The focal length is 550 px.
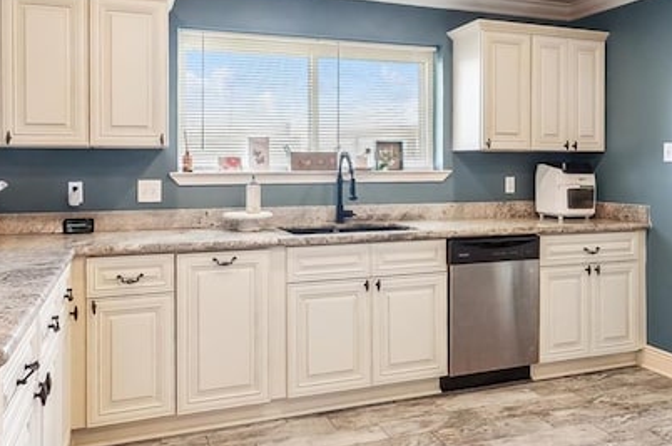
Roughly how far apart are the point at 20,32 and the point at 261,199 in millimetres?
1557

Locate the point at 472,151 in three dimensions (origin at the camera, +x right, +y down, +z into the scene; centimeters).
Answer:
(93, -50, 376)

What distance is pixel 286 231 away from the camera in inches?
126

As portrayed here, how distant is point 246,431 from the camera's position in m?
2.76

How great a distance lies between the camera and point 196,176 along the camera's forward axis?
315cm

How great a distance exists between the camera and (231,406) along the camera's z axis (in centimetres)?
275

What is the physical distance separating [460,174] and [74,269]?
256cm

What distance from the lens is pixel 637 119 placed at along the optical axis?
366 centimetres

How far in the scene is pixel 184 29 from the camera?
3.12m

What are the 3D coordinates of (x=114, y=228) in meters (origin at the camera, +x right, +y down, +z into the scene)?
(-1.23, 0.02, 3.00)

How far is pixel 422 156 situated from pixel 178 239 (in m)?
1.88

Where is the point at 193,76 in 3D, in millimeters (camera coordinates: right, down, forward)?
(-862, -887, 3188)

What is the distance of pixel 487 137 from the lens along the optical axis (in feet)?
11.6

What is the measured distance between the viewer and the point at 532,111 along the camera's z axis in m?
3.63

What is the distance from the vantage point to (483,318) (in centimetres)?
324

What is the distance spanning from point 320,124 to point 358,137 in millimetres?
285

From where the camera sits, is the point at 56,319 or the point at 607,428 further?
the point at 607,428

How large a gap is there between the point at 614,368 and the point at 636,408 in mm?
650

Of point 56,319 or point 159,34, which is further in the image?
point 159,34

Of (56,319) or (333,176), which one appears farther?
(333,176)

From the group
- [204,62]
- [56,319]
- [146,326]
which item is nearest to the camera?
[56,319]

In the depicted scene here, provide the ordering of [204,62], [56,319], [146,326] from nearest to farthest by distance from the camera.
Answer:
[56,319] → [146,326] → [204,62]

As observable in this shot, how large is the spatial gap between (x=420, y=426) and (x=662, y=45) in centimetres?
276
